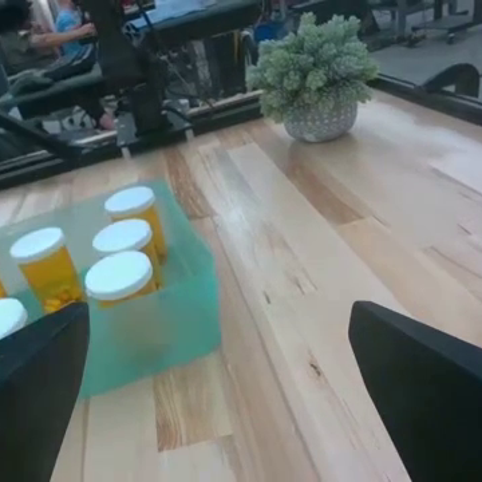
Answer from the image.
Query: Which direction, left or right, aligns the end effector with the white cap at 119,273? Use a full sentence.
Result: For alignment with the white cap at 119,273, the direction of travel is left.
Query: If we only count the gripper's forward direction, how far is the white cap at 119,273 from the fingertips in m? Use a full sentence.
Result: Projected onto the approach axis, the distance from the fingertips to the white cap at 119,273 comes to 0.155 metres.
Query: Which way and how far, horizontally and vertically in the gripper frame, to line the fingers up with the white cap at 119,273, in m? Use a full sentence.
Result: To center the white cap at 119,273 on the tool axis, the gripper moves 0.049 metres left and 0.059 metres down.
